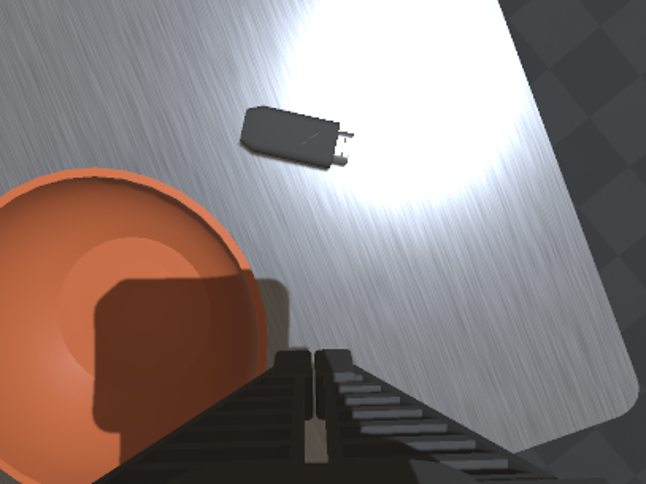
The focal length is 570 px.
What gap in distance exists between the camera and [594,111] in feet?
0.760

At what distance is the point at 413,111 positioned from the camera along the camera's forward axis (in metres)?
0.231

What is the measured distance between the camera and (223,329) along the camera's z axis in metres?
0.233

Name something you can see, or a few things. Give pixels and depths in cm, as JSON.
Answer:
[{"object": "plug", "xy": [296, 137], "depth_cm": 22.4}, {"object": "bowl", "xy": [91, 324], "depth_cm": 23.8}]

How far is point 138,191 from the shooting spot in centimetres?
20.9

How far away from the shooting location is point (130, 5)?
0.747ft

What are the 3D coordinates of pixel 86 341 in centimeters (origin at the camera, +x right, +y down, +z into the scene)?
(-9.9, 4.2, 23.9)

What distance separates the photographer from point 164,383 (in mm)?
240

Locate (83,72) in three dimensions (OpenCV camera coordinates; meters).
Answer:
(-0.100, -0.070, 0.231)

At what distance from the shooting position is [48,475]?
0.690 feet

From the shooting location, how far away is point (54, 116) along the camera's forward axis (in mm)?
233
